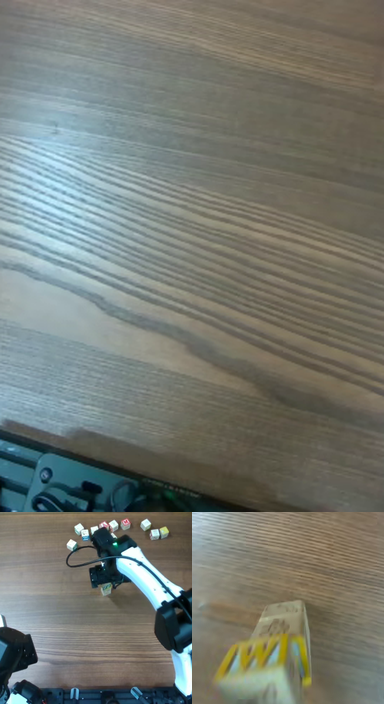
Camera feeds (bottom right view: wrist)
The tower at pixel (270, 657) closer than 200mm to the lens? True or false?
true
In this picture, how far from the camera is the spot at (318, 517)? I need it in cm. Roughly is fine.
about 15cm
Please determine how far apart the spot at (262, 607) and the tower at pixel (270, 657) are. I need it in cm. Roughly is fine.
about 8cm
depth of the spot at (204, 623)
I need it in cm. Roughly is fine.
about 18cm
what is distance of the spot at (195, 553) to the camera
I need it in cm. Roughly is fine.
about 16cm
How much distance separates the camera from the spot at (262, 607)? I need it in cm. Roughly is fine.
about 17cm
